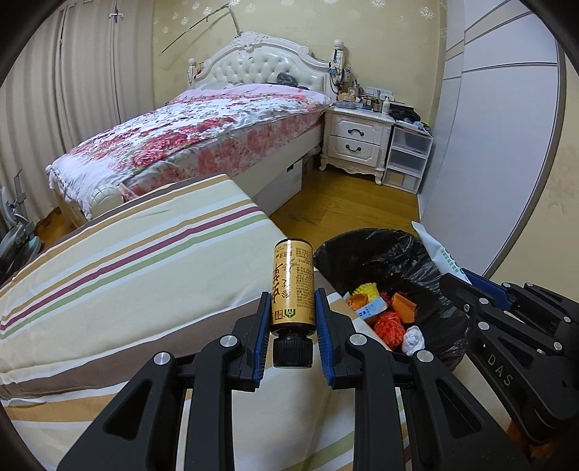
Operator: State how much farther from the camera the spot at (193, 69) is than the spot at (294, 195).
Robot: 41.5 centimeters
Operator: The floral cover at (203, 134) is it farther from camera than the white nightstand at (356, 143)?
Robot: nope
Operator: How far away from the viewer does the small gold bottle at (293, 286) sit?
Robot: 11.1 centimeters
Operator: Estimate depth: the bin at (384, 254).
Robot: 38.4 centimeters
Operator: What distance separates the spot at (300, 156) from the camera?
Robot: 142.5 centimeters
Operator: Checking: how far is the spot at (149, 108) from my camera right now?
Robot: 215.2 centimeters
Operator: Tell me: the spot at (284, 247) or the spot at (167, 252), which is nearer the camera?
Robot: the spot at (284, 247)
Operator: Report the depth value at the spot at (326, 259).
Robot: 34.9 centimeters
